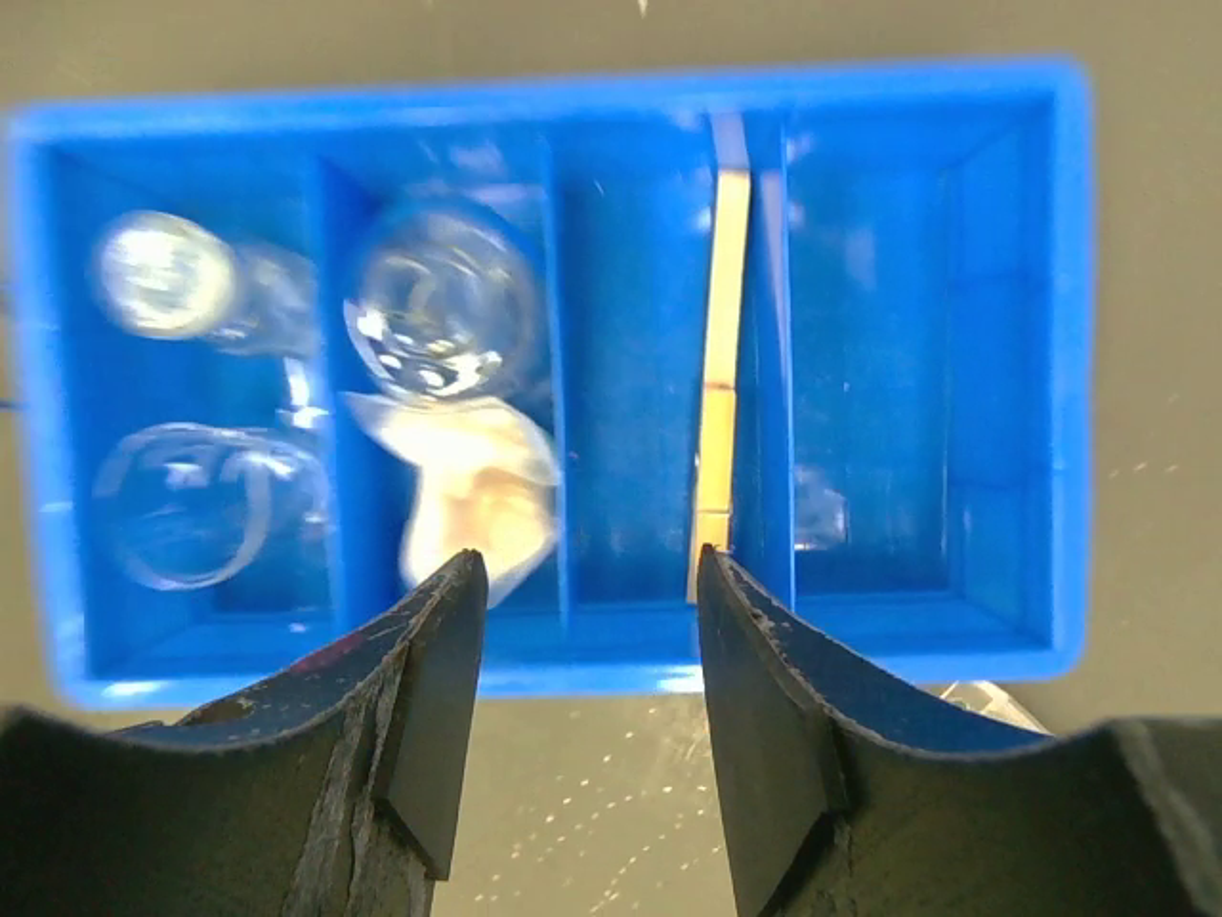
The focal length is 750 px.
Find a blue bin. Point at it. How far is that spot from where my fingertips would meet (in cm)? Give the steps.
Where the fingertips would meet: pixel (592, 566), depth ≈ 14.9 cm
Blue bin: pixel (913, 362), depth ≈ 31.9 cm
Ahead = object depth − fingertip depth = 31.9 − 14.9 = 17.0 cm
Right of the fingertips ≈ 13.3 cm
Down from the fingertips ≈ -6.4 cm
Distance = √(ahead² + right² + down²) = √(17.0² + 13.3² + (-6.4)²) = 22.5 cm
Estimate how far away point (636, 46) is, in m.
0.313
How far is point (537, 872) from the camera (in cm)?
34.4
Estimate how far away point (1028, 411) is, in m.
0.264
